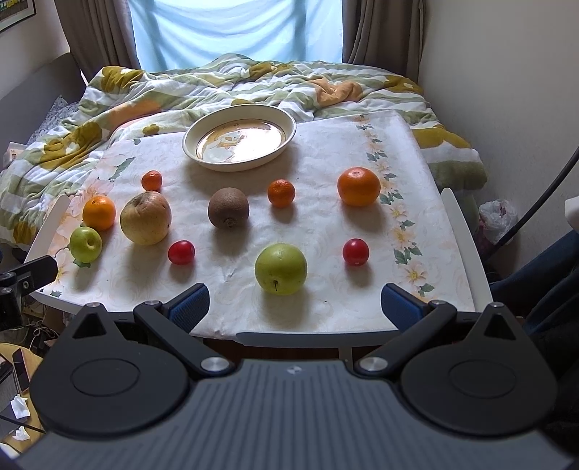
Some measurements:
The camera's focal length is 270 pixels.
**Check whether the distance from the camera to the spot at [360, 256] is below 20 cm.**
no

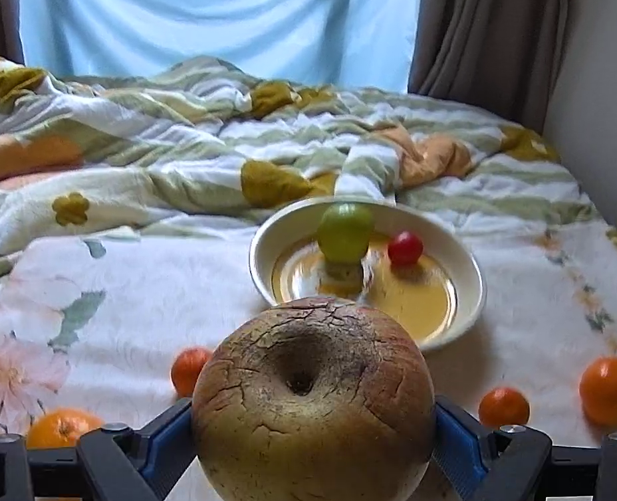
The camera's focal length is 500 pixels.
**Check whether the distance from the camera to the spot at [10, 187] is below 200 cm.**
yes

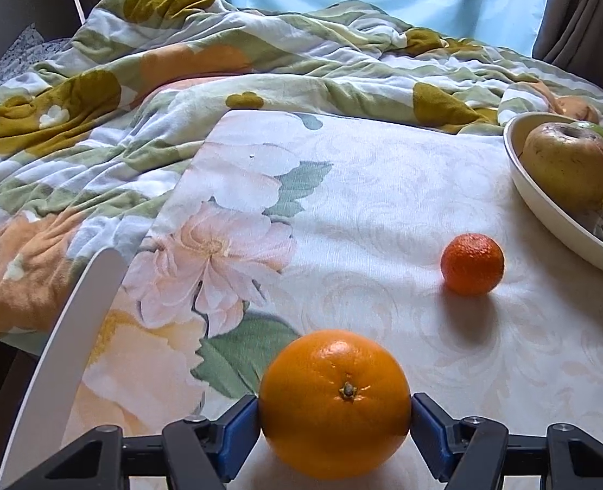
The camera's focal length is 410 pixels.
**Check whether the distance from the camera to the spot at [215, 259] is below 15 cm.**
no

